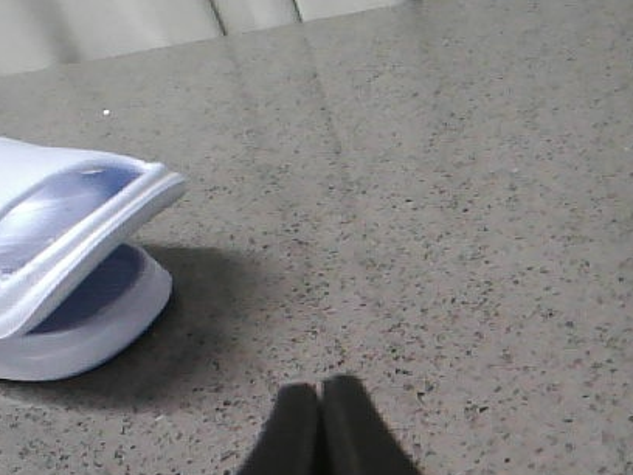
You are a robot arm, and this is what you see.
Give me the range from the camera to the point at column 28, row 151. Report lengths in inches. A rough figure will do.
12 in
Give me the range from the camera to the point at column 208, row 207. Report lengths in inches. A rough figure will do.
17 in
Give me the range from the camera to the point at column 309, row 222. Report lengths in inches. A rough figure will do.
15 in
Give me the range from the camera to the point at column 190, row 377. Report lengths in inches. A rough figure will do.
12 in
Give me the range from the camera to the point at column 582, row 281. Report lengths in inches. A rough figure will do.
11 in
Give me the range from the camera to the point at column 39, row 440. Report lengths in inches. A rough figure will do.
12 in
